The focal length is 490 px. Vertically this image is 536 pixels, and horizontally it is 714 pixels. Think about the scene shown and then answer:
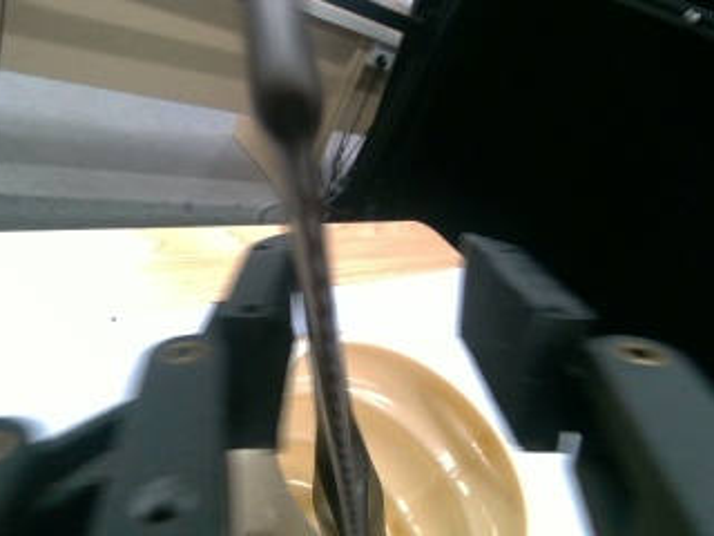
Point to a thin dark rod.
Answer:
(311, 249)

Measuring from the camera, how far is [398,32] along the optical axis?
1292 millimetres

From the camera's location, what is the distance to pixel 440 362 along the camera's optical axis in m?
0.349

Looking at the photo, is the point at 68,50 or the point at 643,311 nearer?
the point at 643,311

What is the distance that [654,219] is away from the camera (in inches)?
40.71

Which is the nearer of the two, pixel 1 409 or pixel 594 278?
pixel 1 409

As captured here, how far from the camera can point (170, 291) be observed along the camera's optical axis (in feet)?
0.977

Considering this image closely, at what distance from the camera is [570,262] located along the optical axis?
1.160 meters

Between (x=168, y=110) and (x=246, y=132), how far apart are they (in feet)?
1.151

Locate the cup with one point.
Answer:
(438, 458)

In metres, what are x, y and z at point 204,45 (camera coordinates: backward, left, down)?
(-1.344, 0.434, -0.629)

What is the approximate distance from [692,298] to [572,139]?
1.363ft

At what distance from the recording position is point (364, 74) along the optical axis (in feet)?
5.527

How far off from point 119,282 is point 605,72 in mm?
1109

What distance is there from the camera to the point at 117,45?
121.2cm

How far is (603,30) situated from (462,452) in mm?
1153

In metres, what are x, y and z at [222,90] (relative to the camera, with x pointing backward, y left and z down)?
(-1.464, 0.416, -0.545)

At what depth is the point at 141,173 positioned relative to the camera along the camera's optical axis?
162.1cm
